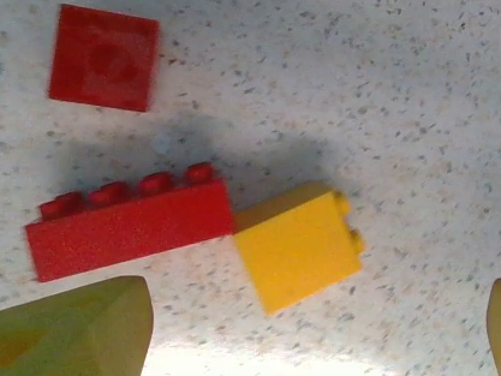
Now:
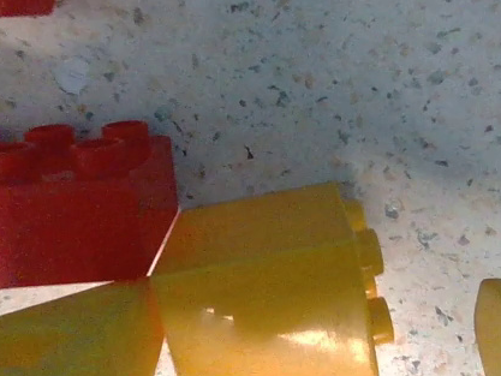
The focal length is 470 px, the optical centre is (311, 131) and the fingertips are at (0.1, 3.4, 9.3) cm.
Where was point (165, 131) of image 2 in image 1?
[218, 166]
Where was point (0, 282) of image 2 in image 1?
[159, 248]
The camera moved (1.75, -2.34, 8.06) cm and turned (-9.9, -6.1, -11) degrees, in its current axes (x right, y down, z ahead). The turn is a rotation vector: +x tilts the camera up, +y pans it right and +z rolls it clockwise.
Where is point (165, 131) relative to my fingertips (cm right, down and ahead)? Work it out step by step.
In image 1: (218, 166)
Lens distortion: small
Corrected for the turn = (218, 166) rotated by (9.9, 6.1, 11) degrees = (271, 72)
Disparity in x = 271 - 165 = 106 px
Pixels from centre = 271 - 311 = -40 px
Depth = (focal length * move right - pixels from centre * move ahead) / disparity = (470 * 1.75 - (-40) * 8.06) / 106 = (822.5 - (-322.4)) / 106 = 1144.9 / 106 = 10.8 cm
Right of the camera = (x - centre x) * depth / focal length = (165 - 311) * 10.8 / 470 = -3.4 cm
Down from the camera = (y - centre y) * depth / focal length = (131 - 131) * 10.8 / 470 = 0.0 cm
From the fingertips = (right, down, depth) - fingertips = (-3.4, 0.0, 10.8) - (0.1, 3.4, 9.3) = (-3.5, -3.4, 1.5) cm
Between the fingers? no
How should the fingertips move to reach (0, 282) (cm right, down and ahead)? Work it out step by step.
In image 1: (159, 248)
Lens distortion: small
Corrected for the turn = (159, 248) rotated by (9.9, 6.1, 11) degrees = (204, 138)
Disparity in x = 204 - 0 = 204 px
Pixels from centre = 204 - 311 = -107 px
Depth = (focal length * move right - pixels from centre * move ahead) / disparity = (470 * 1.75 - (-107) * 8.06) / 204 = (822.5 - (-862.42)) / 204 = 1684.92 / 204 = 8.3 cm
Right of the camera = (x - centre x) * depth / focal length = (0 - 311) * 8.3 / 470 = -5.5 cm
Down from the camera = (y - centre y) * depth / focal length = (282 - 131) * 8.3 / 470 = 2.7 cm
From the fingertips = (right, down, depth) - fingertips = (-5.5, 2.7, 8.3) - (0.1, 3.4, 9.3) = (-5.6, -0.7, -1.0) cm
Between the fingers? no
